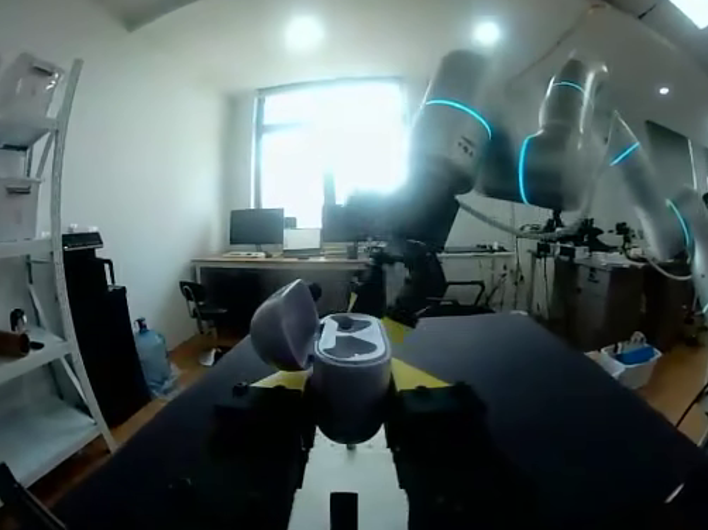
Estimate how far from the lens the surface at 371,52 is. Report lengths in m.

2.09

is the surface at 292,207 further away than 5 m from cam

no

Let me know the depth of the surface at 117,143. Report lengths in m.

1.37

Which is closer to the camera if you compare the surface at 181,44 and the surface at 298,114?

surface at 181,44

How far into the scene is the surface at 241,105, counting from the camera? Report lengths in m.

2.71

